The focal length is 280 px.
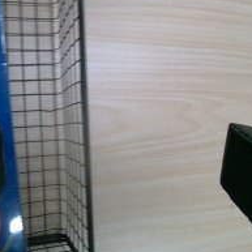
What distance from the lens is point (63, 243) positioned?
24.1cm

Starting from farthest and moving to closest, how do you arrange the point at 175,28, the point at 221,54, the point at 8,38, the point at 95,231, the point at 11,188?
the point at 221,54, the point at 175,28, the point at 95,231, the point at 8,38, the point at 11,188

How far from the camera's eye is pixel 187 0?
291 millimetres

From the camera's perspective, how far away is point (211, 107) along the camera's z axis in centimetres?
30.4

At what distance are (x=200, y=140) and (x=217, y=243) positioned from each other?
109mm

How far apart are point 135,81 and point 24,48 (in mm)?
104

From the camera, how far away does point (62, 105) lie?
0.241 meters

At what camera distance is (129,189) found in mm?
267

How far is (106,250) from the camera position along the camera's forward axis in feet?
0.845

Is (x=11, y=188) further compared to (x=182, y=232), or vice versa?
(x=182, y=232)

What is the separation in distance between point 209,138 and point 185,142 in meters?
0.028

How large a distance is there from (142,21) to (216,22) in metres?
0.084

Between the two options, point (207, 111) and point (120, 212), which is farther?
point (207, 111)

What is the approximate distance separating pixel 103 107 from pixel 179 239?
15.1cm

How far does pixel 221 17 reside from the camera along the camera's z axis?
309mm

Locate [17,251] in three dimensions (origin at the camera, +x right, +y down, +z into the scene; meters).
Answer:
(-0.048, 0.055, 0.120)

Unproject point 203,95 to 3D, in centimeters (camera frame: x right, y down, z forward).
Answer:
(7.6, -3.0, 30.0)

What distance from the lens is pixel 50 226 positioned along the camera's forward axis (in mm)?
239

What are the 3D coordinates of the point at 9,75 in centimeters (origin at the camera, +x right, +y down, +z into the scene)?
(-9.6, -4.2, 22.3)

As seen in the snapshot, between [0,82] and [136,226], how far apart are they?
0.193m

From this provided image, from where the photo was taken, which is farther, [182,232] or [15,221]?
[182,232]

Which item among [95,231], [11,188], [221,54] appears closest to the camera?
[11,188]

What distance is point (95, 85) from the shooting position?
9.95 inches
